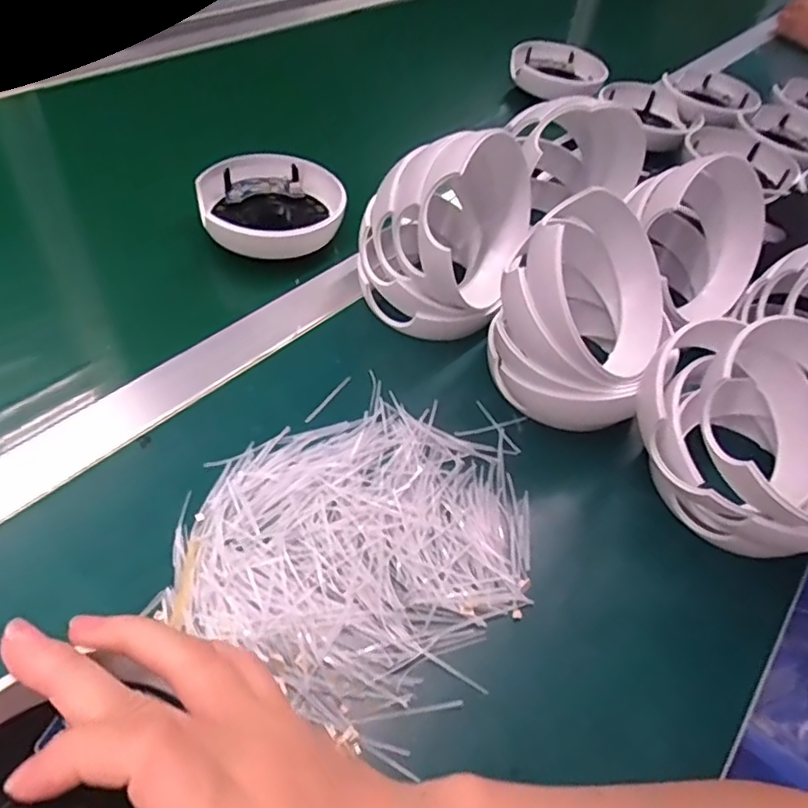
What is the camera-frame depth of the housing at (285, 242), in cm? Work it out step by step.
Edges: (197, 206), (346, 206)
Real span across the view ≈ 12.3 cm
Apparent span = 346 − 197 = 149 px
Focal length ≈ 620 px
Depth = focal length × real span / apparent span = 620 × 12.3 / 149 = 51.2 cm
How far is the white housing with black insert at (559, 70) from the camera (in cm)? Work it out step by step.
Edges: (509, 63), (608, 78)
Real span across the view ≈ 12.2 cm
Apparent span = √((608 − 509)² + (78 − 63)²) = 100 px
Depth = focal length × real span / apparent span = 620 × 12.2 / 100 = 75.6 cm
